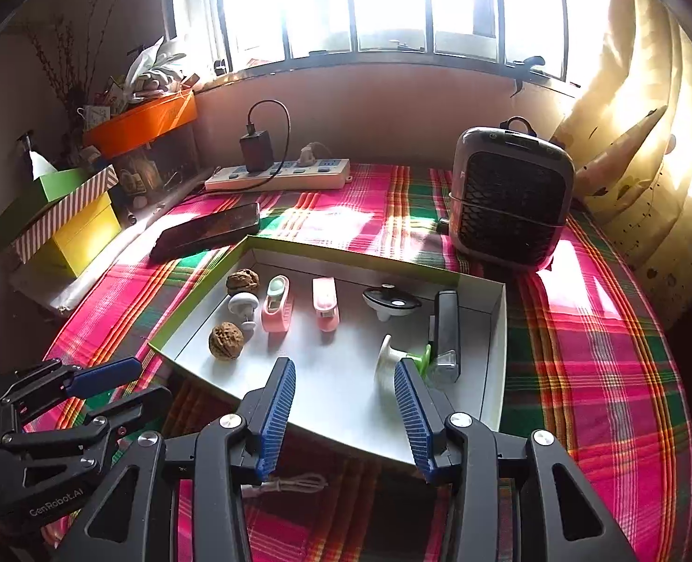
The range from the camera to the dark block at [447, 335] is 0.181 m.
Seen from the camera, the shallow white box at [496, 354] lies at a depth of 0.172 m.
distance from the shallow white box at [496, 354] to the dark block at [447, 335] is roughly 0.038 m
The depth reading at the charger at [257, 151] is 0.430 m.
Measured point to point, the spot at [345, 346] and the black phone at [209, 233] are 0.245 m apart.
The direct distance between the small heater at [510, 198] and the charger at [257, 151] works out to 0.388 m.
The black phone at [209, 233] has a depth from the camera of 0.340 m.
